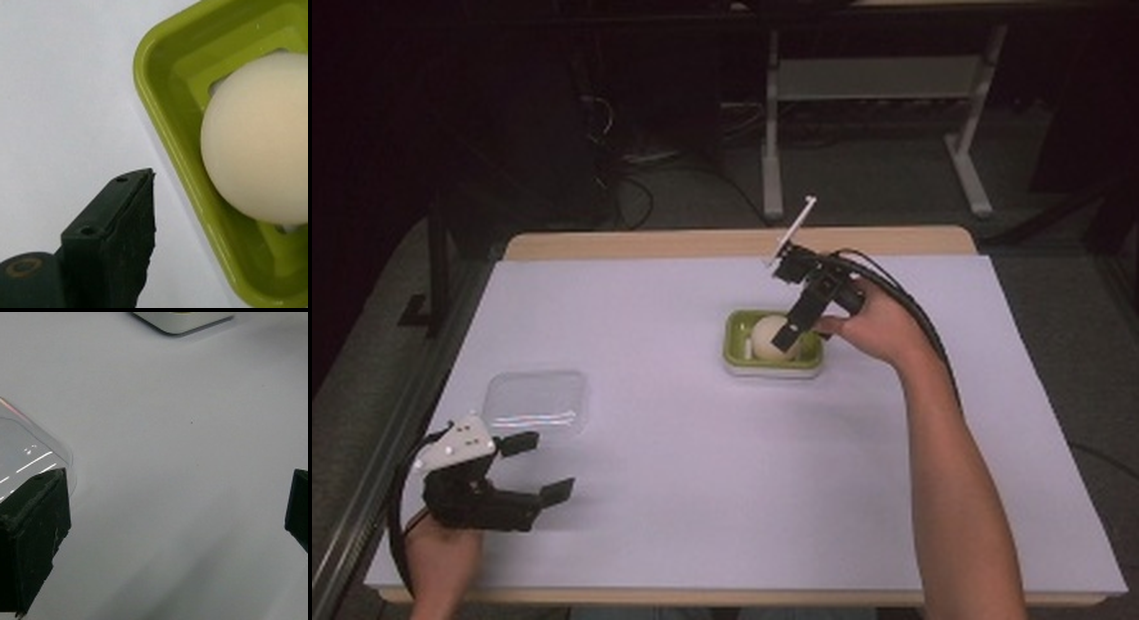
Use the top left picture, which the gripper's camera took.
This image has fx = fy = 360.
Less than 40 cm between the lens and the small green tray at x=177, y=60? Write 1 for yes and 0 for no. 1
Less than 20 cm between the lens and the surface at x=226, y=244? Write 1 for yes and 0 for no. 1
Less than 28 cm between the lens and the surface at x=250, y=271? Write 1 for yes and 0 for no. 1
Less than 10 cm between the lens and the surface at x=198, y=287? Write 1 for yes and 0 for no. 0
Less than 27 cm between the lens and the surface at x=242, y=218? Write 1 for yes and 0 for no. 1
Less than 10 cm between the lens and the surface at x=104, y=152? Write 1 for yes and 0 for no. 0
